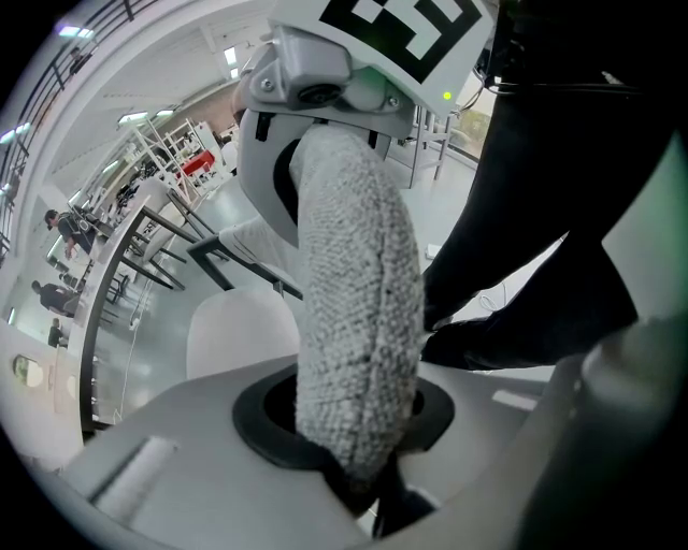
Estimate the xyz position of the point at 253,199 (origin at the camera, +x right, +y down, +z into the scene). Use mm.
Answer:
(-48, -42, 80)

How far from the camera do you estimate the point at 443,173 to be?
132.7 centimetres

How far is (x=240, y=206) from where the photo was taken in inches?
60.33

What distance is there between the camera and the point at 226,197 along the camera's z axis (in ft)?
5.692

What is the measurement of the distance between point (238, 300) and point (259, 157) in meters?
0.467

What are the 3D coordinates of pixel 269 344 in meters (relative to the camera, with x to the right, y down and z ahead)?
(-0.177, 0.181, 0.373)

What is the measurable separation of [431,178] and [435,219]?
1.958 ft

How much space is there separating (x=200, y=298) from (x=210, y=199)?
1670 mm

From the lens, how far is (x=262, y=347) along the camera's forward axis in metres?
0.369

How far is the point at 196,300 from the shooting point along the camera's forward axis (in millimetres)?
1015

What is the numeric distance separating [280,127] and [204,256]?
1.340 feet

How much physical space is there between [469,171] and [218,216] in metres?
2.862

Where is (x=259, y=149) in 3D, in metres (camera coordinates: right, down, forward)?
(-0.039, -0.061, 0.064)

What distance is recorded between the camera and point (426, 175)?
52.11 inches

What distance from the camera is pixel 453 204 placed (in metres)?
1.099

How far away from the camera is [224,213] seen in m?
1.536

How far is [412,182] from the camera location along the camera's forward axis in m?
1.199
